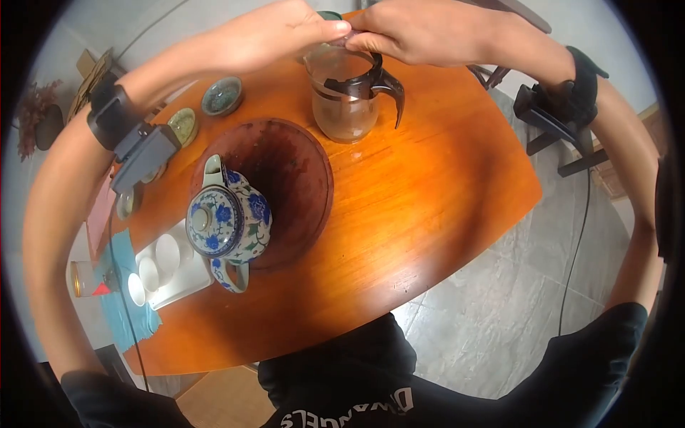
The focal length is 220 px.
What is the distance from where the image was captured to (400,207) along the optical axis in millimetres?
315

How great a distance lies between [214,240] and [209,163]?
97mm

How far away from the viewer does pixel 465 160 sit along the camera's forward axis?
317 millimetres

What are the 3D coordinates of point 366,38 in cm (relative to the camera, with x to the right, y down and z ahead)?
(2.5, -14.3, 14.4)

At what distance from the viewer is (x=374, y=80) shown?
19.4cm

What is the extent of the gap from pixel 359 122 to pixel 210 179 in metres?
0.20

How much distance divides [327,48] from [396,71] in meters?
0.20

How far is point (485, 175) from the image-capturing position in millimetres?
311

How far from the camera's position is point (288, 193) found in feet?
1.03

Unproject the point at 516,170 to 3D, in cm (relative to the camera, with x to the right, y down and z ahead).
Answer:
(33.8, -7.0, 30.8)

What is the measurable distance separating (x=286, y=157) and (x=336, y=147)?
0.08 meters

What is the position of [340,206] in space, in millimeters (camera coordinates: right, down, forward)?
(4, -2, 319)

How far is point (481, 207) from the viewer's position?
0.31 m

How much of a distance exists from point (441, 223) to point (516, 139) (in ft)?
0.84

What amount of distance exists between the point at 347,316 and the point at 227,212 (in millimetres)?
220

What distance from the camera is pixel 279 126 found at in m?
0.33

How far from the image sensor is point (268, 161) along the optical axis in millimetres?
324

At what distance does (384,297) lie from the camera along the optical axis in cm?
29.6
